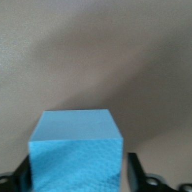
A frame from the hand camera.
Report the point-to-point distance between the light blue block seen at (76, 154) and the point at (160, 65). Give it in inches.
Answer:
4.3 in
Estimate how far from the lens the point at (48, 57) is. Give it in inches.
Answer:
6.4 in
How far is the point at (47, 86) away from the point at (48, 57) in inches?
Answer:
1.0 in
